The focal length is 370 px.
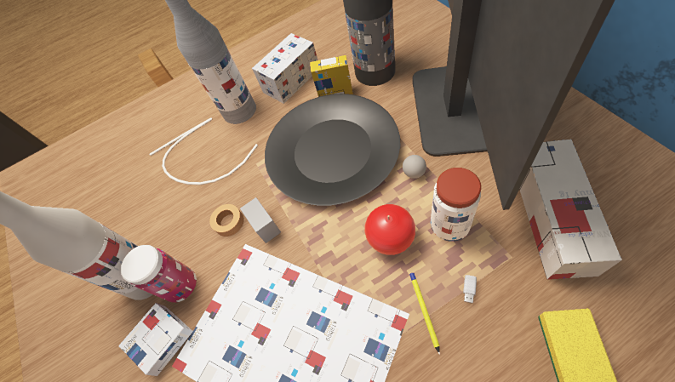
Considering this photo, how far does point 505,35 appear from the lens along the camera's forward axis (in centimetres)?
42.2

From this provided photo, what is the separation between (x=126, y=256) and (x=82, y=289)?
19.9 centimetres

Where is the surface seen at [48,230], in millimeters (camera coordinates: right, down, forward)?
(-345, 47, 451)

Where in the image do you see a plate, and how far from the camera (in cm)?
(332,149), 70.9 cm

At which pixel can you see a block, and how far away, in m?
(260, 220), 0.606 m

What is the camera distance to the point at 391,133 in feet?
2.264

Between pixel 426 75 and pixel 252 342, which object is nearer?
pixel 252 342

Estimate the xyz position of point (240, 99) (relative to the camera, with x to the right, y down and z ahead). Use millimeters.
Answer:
(-194, -185, 747)

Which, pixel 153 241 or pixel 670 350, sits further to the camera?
pixel 153 241

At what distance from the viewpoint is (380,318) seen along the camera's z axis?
1.781 ft

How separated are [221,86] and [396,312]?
1.675ft

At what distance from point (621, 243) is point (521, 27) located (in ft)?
1.235

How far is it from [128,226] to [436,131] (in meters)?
0.605

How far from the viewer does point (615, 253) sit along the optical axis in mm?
467

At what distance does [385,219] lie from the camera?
1.779 ft

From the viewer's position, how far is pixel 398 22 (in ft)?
2.859

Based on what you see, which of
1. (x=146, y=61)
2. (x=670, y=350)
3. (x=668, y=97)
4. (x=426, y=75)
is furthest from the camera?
(x=146, y=61)

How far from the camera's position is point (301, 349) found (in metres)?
0.540

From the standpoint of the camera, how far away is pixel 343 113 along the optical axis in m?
0.745
